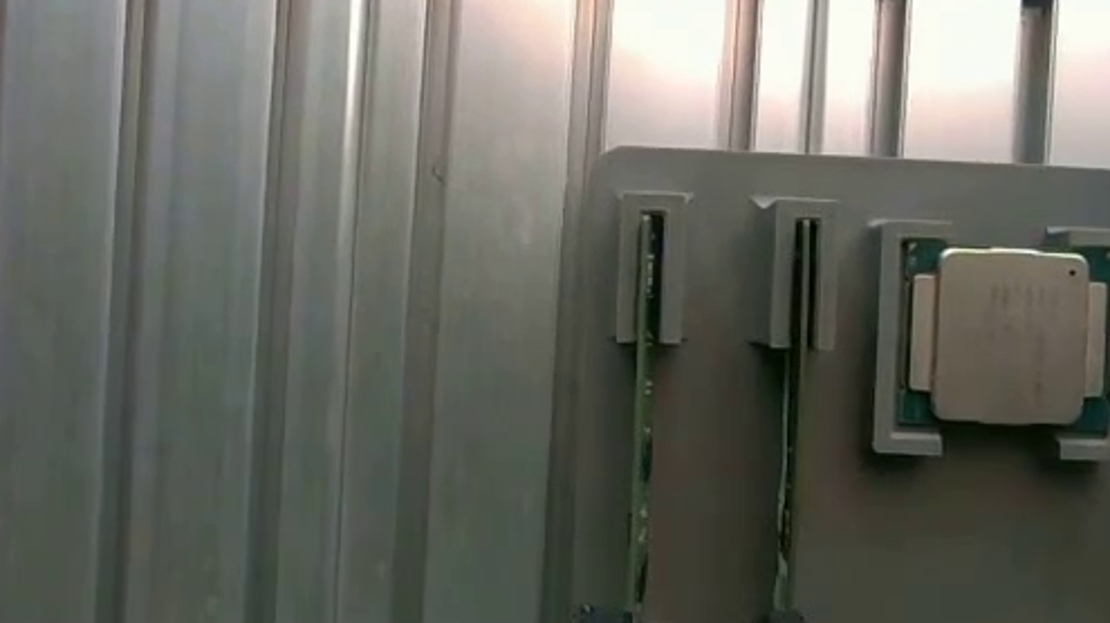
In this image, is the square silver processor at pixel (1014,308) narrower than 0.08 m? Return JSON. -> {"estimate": true}
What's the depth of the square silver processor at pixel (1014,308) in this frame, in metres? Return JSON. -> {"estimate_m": 0.216}
